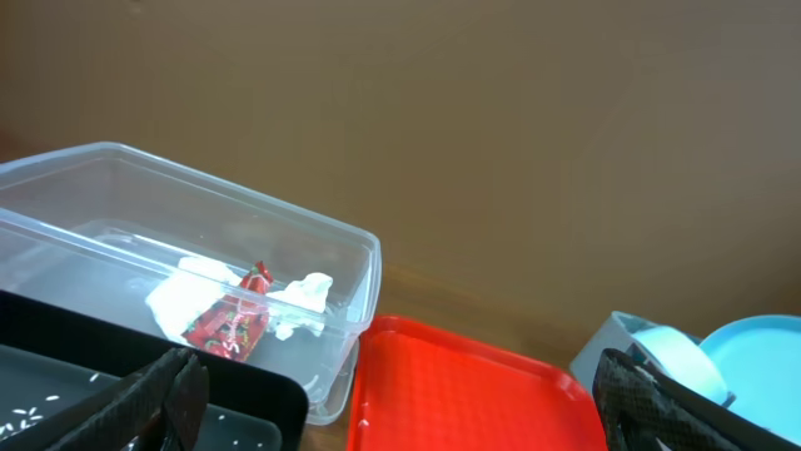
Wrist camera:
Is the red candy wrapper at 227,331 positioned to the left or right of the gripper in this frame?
left
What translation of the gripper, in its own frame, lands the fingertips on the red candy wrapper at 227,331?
left: 0.156 metres / down: 0.172 metres / forward: 0.213 metres
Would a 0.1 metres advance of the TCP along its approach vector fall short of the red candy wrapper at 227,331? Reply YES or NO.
YES
